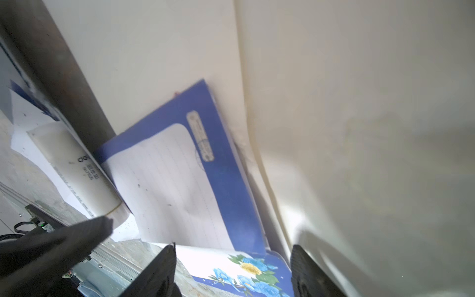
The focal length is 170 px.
How big is the gap between the gripper tips and the cream envelope at pixel 360,103?
A. 25.5 centimeters
B. 15.2 centimeters
C. 42.8 centimeters
D. 9.0 centimeters
D
Am I to the right of the white glue stick at pixel 77,169, meaning I should slide left?
A. No
B. Yes
B
How far above or below the gripper's pointing line does the white glue stick at pixel 77,169 sit in the in-hand camera?
Up: 1.4 centimeters.
Would the white glue stick at pixel 77,169 remain out ahead of the end effector after it moves 14 centimeters forward?
A. No
B. Yes
A
